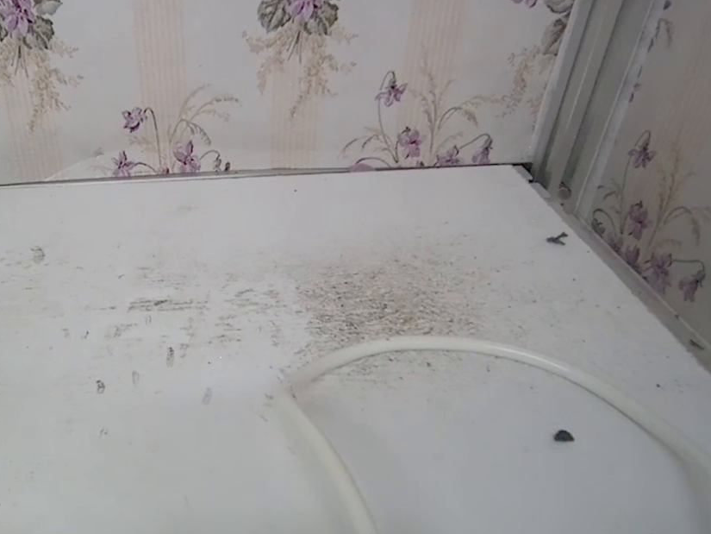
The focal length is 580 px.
Please tell me the depth of the surface at (x=587, y=191) as seen from the camera. No need to be exact.
=> around 0.55 m
depth of the surface at (x=557, y=205) relative to the surface at (x=414, y=249), how much more
No need to be exact.
=> around 0.15 m
For the surface at (x=672, y=59) and the surface at (x=279, y=515), which is farther from the camera?
=> the surface at (x=672, y=59)
